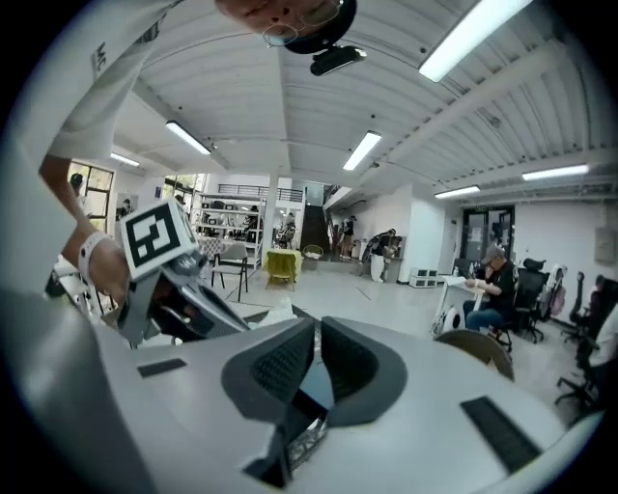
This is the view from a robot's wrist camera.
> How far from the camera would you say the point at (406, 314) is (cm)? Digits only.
202.5
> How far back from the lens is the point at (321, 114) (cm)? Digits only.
177.6
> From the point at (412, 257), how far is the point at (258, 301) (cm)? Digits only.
384.2
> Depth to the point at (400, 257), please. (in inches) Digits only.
143.7
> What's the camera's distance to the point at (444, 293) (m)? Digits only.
1.450
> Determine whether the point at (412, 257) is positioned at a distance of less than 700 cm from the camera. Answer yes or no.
Yes
